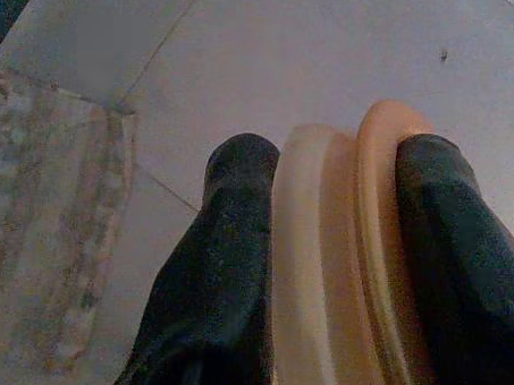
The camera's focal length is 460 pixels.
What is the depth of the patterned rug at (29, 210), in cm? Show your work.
Physical span ~ 40.2 cm
Opposite edges: (24, 367), (35, 80)
Span in the image = sqrt((35 - 24)**2 + (367 - 80)**2) = 287 px
Depth = focal length * physical span / span in the image = 460 * 40.2 / 287 = 64.4 cm
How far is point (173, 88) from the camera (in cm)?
63.9
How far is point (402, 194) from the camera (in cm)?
7.7
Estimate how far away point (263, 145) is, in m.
0.095
